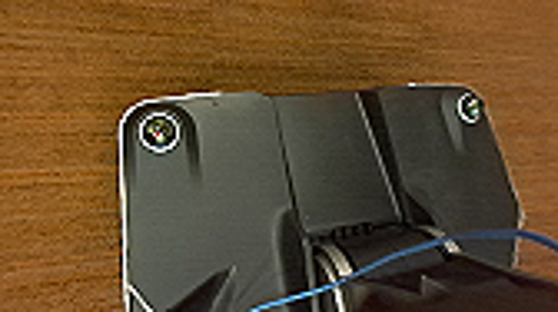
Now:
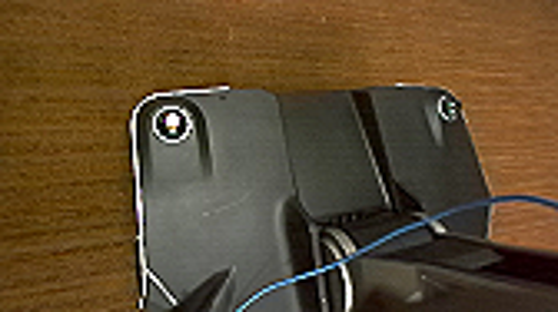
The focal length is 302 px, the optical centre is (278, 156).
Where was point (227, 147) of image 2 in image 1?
[218, 156]
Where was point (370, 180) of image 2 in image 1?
[379, 190]
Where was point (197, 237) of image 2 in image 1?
[184, 251]
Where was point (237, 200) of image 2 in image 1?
[227, 212]
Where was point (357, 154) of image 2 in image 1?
[363, 160]
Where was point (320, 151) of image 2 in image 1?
[322, 157]
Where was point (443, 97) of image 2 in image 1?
[463, 97]
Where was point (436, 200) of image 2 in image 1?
[452, 212]
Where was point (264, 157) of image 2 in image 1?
[257, 166]
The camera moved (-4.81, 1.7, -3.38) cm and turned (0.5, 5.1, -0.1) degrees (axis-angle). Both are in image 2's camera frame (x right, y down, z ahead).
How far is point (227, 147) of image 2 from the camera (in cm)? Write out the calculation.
Match in image 1: (218, 156)
Lens distortion: small
Without the rotation = (218, 156) rotated by (-0.5, -5.1, 0.1) degrees = (189, 159)
Shift in x = 189 - 227 = -38 px
Pixels from centre = 189 - 278 = -89 px
Depth = (focal length * move right - pixels from centre * move ahead) / shift = (302 * (-4.81) - (-89) * (-3.38)) / (-38) = (-1452.62 - 300.82) / (-38) = -1753.44 / (-38) = 46.1 cm
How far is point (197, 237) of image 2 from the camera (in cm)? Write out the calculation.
Match in image 1: (184, 251)
Lens distortion: small
Without the rotation = (184, 251) rotated by (-0.5, -5.1, 0.1) degrees = (153, 257)
Shift in x = 153 - 197 = -44 px
Pixels from centre = 153 - 278 = -125 px
Depth = (focal length * move right - pixels from centre * move ahead) / shift = (302 * (-4.81) - (-125) * (-3.38)) / (-44) = (-1452.62 - 422.5) / (-44) = -1875.12 / (-44) = 42.6 cm
